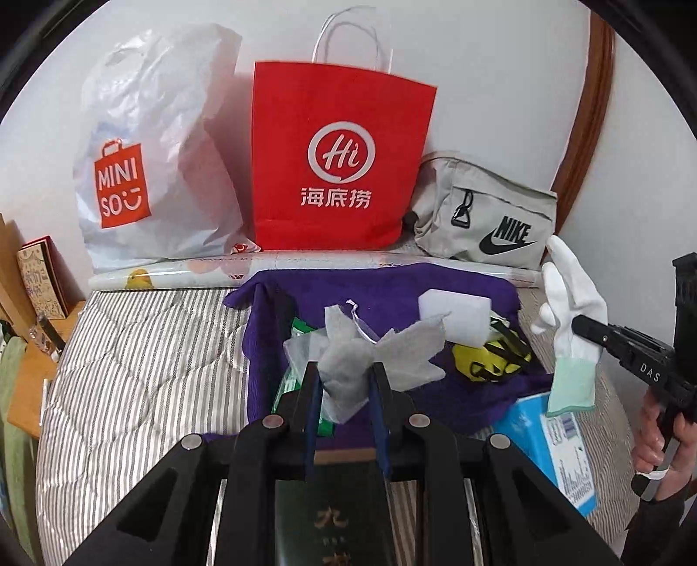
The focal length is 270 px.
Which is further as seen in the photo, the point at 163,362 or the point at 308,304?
the point at 308,304

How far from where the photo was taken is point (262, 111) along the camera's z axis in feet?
0.79

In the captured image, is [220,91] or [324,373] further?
[220,91]

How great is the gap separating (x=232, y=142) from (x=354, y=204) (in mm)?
193

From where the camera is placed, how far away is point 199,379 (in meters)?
0.23

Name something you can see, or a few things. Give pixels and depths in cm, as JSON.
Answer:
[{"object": "crumpled grey cloth", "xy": [348, 361], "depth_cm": 11.3}, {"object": "purple cloth", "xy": [392, 287], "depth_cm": 33.9}]

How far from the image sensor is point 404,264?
349 millimetres

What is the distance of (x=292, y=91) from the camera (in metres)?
0.23

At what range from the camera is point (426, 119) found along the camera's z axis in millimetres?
280

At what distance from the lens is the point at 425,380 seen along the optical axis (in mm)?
138

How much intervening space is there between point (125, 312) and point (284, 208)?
26.1cm

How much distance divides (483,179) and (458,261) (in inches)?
5.82

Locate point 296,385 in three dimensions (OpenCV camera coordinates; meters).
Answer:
(-0.043, 0.074, 0.228)

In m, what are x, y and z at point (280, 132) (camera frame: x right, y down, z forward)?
(-0.076, -0.202, 0.265)

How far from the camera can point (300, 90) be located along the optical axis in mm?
232

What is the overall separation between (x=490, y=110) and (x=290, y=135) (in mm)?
403

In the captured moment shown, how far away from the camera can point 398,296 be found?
1.121 feet

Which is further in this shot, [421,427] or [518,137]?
[518,137]
